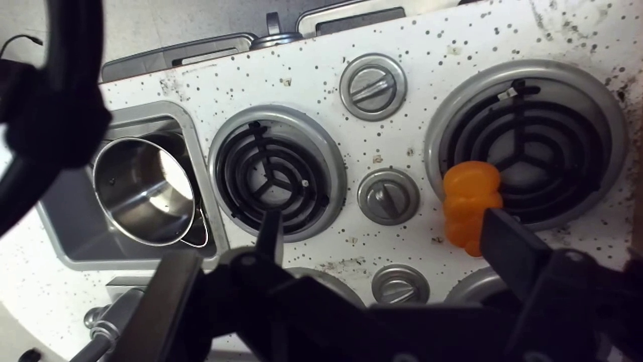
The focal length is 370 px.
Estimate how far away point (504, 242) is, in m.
0.140
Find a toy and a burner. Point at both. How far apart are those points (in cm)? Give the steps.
Toy: pixel (471, 207), depth ≈ 28.0 cm
Burner: pixel (532, 145), depth ≈ 28.8 cm
Offset in the image plane ≈ 7.0 cm
Depth offset = 28.8 - 28.0 = 0.8 cm
Straight-line distance = √(offset in the image plane² + depth offset²) = √(7.0² + 0.8²) = 7.0 cm
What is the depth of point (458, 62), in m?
0.294
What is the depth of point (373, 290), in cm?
37.6
